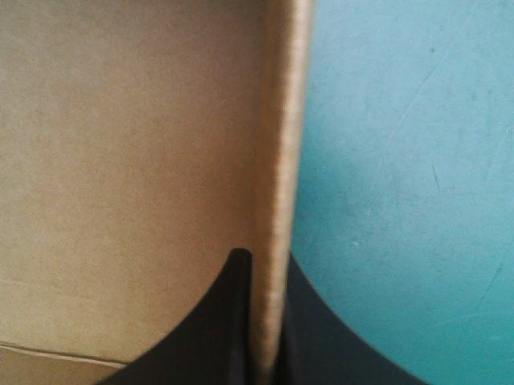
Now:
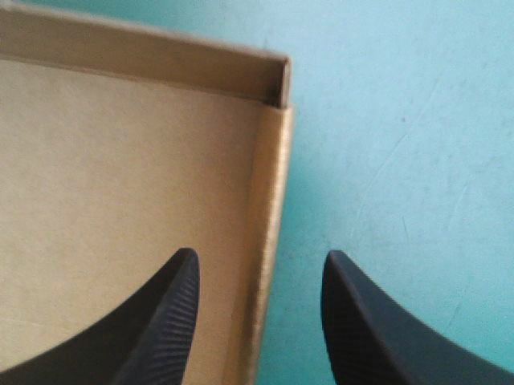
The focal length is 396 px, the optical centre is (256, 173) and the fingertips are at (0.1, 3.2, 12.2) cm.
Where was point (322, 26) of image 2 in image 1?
out of view
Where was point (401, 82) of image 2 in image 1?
[429, 5]
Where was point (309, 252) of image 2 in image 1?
[323, 210]
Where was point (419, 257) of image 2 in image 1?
[453, 211]
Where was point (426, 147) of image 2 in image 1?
[461, 81]
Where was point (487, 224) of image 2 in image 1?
out of view
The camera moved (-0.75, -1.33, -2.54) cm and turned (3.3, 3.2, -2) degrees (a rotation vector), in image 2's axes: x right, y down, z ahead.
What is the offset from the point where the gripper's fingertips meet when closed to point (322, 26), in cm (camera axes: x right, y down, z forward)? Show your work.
In image 1: out of view, so can't triangulate
Depth ≈ 19.7 cm
Right of the camera = (x − centre x) × depth ÷ focal length = (322 − 256) × 19.7 ÷ 396 = 3.3 cm
Down from the camera = (y − centre y) × depth ÷ focal length = (26 − 173) × 19.7 ÷ 396 = -7.3 cm
Offset = (right, down, depth) − fingertips = (3.3, -7.3, 19.7) − (0.1, 3.2, 12.2) = (3.2, -10.5, 7.5) cm
Between the fingers? no
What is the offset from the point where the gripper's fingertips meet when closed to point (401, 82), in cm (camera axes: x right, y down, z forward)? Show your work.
In image 1: (429, 5)
Lens distortion: small
With the camera's turn undone = (429, 5) rotated by (-3.3, -3.2, 2) degrees = (405, 40)
Disparity in y = 40 − 82 = -42 px
Pixels from centre = 40 − 173 = -133 px
Depth = (focal length × move down − pixels from centre × move ahead) ÷ disparity = (396 × (-1.33) − (-133) × (-2.54)) ÷ (-42) = (-526.68 − 337.82) ÷ (-42) = -864.5 ÷ (-42) = 20.6 cm
Right of the camera = (x − centre x) × depth ÷ focal length = (401 − 256) × 20.6 ÷ 396 = 7.5 cm
Down from the camera = (y − centre y) × depth ÷ focal length = (82 − 173) × 20.6 ÷ 396 = -4.7 cm
Offset = (right, down, depth) − fingertips = (7.5, -4.7, 20.6) − (0.1, 3.2, 12.2) = (7.4, -7.9, 8.4) cm
Between the fingers? no
